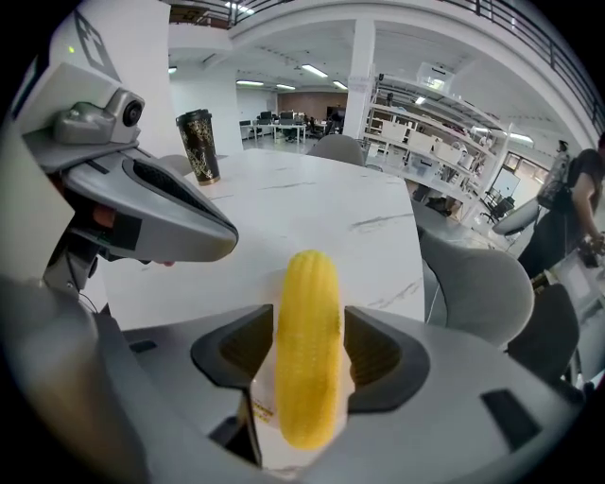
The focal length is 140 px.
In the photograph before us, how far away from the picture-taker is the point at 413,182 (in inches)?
75.81

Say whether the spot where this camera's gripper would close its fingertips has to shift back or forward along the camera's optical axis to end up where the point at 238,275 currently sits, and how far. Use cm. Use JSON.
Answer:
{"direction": "forward", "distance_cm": 5.9}

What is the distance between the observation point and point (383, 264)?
18.3 centimetres

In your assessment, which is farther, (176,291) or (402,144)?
(402,144)

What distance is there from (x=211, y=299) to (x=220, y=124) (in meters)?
5.016

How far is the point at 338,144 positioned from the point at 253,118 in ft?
23.568

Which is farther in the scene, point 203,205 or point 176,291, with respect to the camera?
point 176,291

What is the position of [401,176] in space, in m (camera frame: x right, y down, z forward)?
(1.379, -0.902, 1.753)

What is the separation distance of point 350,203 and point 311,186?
0.104 m

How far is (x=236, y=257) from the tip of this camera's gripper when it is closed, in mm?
120

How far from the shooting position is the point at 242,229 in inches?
8.72

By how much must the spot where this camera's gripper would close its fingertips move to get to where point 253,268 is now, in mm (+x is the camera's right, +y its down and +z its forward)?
(-59, -14, 67)

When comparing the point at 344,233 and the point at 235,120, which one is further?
the point at 235,120

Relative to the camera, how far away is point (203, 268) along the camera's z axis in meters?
0.168

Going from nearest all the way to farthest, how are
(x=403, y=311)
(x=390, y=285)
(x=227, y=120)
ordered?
(x=403, y=311) < (x=390, y=285) < (x=227, y=120)

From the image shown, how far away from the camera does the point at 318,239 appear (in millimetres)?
211

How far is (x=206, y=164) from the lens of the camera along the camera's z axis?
0.293 metres

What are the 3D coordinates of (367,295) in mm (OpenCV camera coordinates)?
(71, 66, 153)

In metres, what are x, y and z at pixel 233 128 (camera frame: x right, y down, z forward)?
(-2.228, -3.418, 3.494)

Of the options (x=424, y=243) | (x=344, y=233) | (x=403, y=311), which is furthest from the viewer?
(x=424, y=243)

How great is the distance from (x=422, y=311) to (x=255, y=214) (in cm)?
29.0

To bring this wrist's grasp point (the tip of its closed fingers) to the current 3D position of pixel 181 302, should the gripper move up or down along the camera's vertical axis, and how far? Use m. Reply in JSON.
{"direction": "down", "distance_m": 0.025}

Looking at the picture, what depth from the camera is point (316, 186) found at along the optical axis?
1.077 feet

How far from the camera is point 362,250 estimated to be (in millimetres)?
200

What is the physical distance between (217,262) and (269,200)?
0.157 meters

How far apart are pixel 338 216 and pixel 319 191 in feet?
0.313

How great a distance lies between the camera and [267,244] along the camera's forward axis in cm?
20.2
